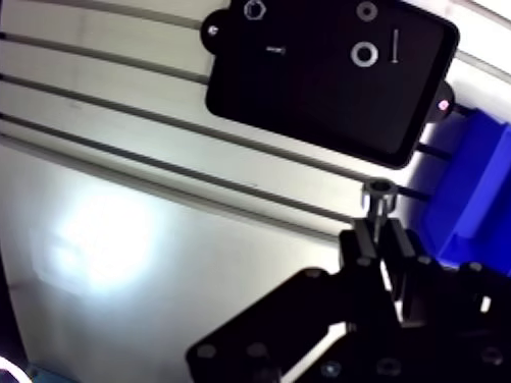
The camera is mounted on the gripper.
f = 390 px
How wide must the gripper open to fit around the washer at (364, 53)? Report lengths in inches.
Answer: 0.9in
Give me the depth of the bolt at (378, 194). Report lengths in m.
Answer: 0.161m
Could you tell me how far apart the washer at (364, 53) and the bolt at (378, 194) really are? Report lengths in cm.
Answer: 21.2cm
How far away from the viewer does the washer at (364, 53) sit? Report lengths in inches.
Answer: 13.0in
